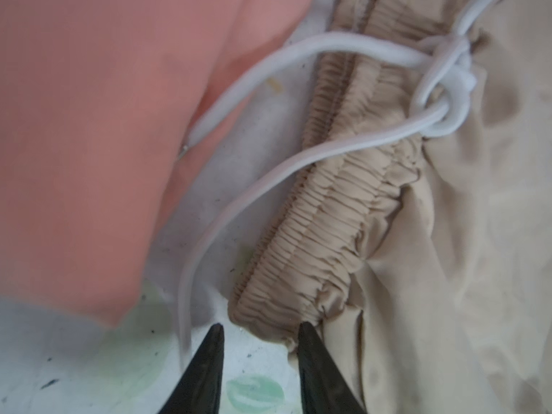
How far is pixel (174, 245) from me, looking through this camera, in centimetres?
9.0
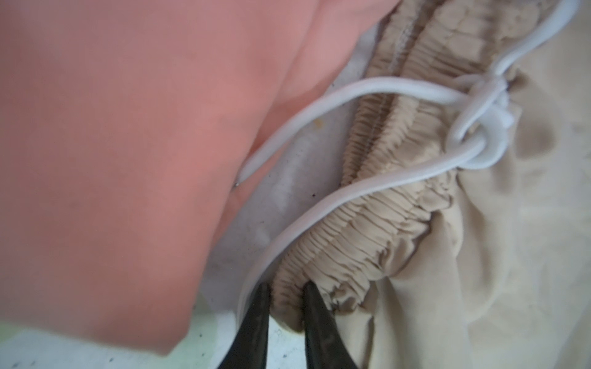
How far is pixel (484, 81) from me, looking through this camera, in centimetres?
7.3
